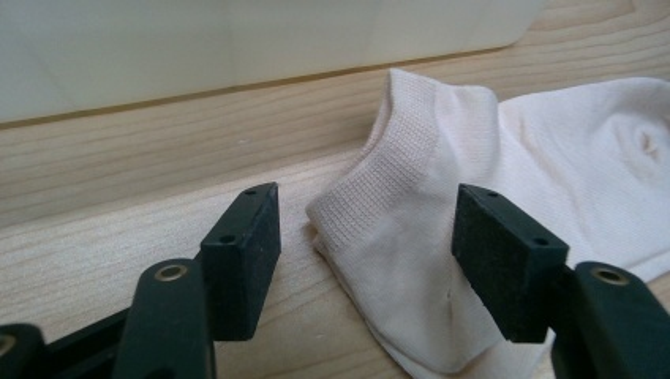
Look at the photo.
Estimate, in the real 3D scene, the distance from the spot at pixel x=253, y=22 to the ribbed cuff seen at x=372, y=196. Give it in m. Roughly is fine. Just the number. 0.07
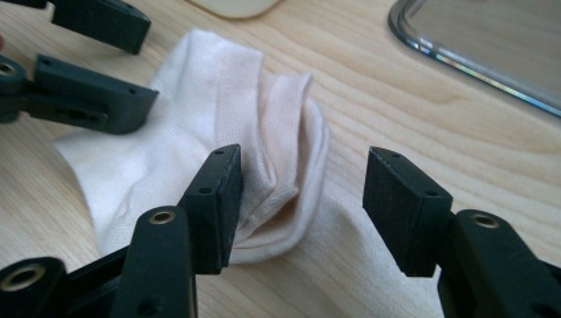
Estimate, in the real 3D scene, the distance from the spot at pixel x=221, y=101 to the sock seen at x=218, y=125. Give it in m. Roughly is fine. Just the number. 0.01
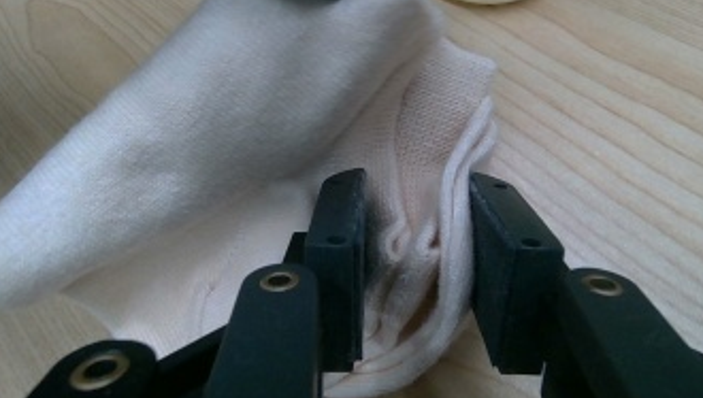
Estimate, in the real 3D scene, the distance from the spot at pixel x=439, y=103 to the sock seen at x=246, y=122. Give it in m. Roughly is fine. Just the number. 0.04
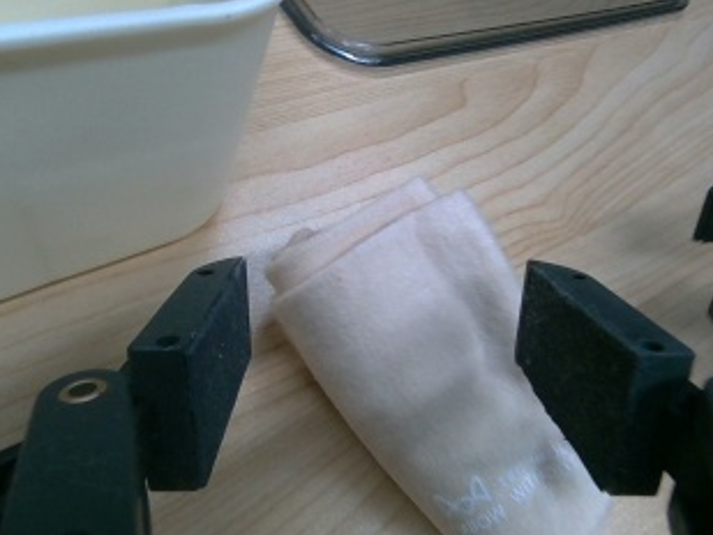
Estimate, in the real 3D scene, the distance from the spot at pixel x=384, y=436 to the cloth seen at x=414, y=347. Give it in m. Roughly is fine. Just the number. 0.02
